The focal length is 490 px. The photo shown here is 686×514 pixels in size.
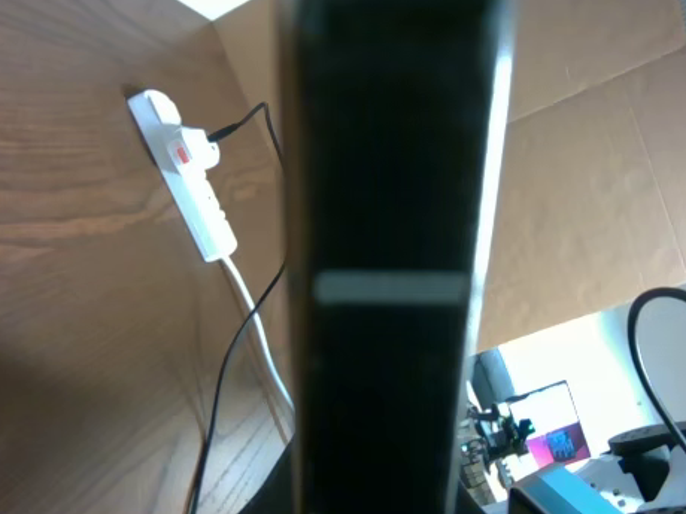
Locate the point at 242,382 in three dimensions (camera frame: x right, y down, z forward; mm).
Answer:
(-115, 144, 563)

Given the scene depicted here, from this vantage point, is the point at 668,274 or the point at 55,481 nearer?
the point at 55,481

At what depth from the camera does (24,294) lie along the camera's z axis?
0.34 m

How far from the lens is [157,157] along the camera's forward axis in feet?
1.83

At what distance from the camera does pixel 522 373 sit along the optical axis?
2.84 m

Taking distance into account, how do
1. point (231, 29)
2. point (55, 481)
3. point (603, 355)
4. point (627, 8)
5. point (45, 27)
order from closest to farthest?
point (55, 481) → point (45, 27) → point (627, 8) → point (231, 29) → point (603, 355)

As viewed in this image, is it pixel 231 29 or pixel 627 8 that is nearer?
pixel 627 8

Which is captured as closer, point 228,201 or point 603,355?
point 228,201

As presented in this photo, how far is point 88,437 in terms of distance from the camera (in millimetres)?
345

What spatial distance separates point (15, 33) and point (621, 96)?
88.0 cm

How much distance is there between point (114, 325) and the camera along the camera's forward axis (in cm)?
40.9

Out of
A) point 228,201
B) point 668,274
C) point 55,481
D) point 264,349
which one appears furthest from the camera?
point 668,274

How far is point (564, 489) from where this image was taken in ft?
0.54

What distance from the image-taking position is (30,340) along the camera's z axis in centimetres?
33.2

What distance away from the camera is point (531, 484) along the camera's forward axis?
17.0cm

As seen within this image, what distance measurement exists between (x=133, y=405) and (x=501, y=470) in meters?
2.29

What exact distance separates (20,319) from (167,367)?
14.5 cm

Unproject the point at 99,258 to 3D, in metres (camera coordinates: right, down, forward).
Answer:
(-0.208, 0.001, 0.423)

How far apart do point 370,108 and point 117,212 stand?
0.48 metres

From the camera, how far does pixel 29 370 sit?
32.3cm

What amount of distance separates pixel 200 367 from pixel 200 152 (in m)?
0.24

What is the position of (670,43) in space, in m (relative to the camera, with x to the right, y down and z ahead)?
(0.563, -0.367, 0.797)

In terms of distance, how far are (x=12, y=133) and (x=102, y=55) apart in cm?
20.5
